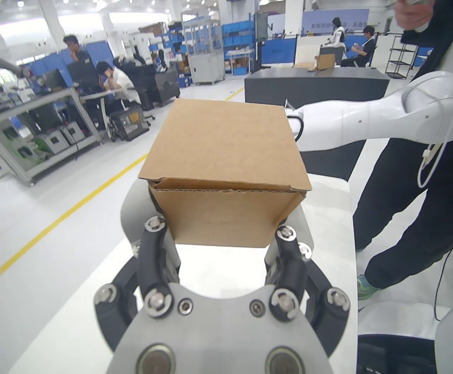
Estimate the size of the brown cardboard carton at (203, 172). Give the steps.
Real span ≈ 8.1 cm
Endpoints: (141, 169), (308, 178)
Span in pixels = √((308 − 141)² + (178 − 169)²) = 167 px
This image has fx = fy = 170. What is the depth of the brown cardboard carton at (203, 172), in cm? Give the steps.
Depth = focal length × real span ÷ span in pixels = 170 × 8.1 ÷ 167 = 8.2 cm
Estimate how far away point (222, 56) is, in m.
5.458
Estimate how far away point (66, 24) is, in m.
3.977
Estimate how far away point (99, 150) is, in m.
2.680
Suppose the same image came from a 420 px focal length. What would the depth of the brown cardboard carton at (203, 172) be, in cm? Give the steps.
Depth = focal length × real span ÷ span in pixels = 420 × 8.1 ÷ 167 = 20.4 cm
